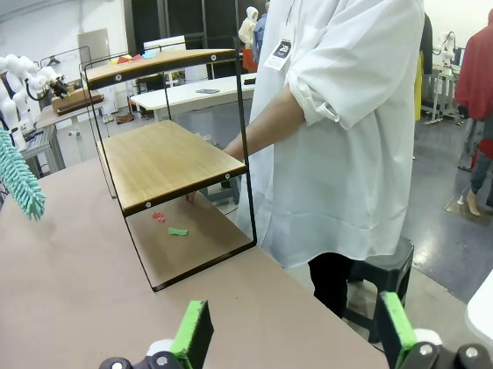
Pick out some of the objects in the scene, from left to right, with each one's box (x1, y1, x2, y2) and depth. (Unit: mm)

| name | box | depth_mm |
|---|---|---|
| white table | [35, 98, 111, 129] | 1891 |
| brown wooden box | [52, 89, 104, 116] | 1962 |
| white table | [131, 74, 256, 121] | 1794 |
| black plastic stool | [344, 238, 414, 343] | 1129 |

